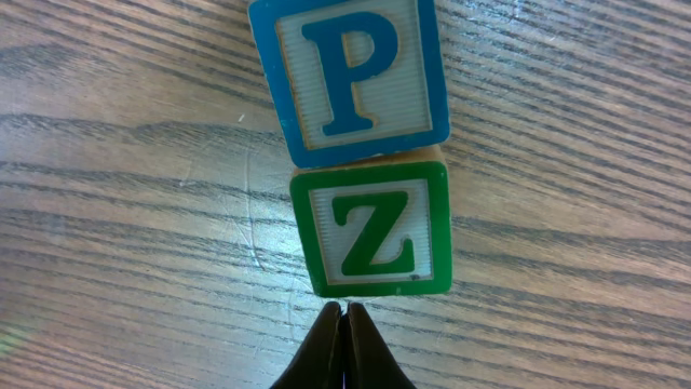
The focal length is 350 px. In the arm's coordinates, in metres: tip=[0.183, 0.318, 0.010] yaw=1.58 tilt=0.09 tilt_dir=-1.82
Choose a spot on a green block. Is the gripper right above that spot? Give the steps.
Green block: pixel (373, 210)
Where the gripper would land: (347, 278)
Gap right in the image ≈ 0.007 m
Gap up in the image ≈ 0.038 m
Image right, in the arm's axes = (cos(yaw), sin(yaw)) = (cos(1.58), sin(1.58)) = (-0.009, 1.000)
Image up, in the arm's axes = (-sin(yaw), cos(yaw)) = (-1.000, -0.009)
Move = gap right · image right + gap up · image up = 0.007 · (-0.009, 1.000) + 0.038 · (-1.000, -0.009) = (-0.038, 0.007) m
Target = tip + move = (0.183, 0.318) + (-0.038, 0.007) = (0.145, 0.325) m
Length of the move = √((-0.038)² + 0.007²) = 0.039 m
Lined up (within 0.02 m)? 0.039 ≥ 0.02, so no
